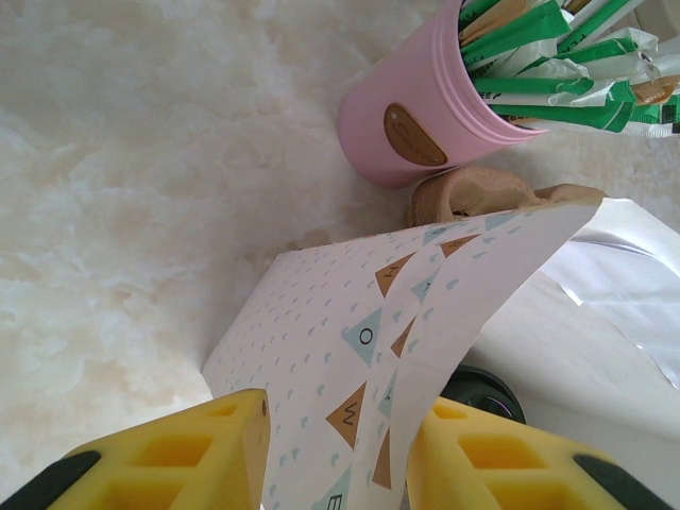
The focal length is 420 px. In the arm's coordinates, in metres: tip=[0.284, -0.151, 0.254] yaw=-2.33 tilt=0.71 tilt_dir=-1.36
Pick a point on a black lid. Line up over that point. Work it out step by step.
Black lid: pixel (487, 389)
Where the gripper would land: (194, 335)
Offset right in the picture ≈ 0.155 m
Offset up in the picture ≈ -0.027 m
Picture right, in the arm's axes = (cos(yaw), sin(yaw)) = (cos(-2.33), sin(-2.33)) = (-0.688, -0.725)
Picture up, in the arm's axes = (-sin(yaw), cos(yaw)) = (0.725, -0.688)
Move = offset right × picture right + offset up × picture up = 0.155 × (-0.688, -0.725) + (-0.027) × (0.725, -0.688) = (-0.126, -0.094) m
New position = tip + move = (0.284, -0.151) + (-0.126, -0.094) = (0.158, -0.245) m
Length of the move = √((-0.126)² + (-0.094)²) = 0.157 m
Lined up to begin with (within 0.02 m)? 0.157 ≥ 0.02, so no
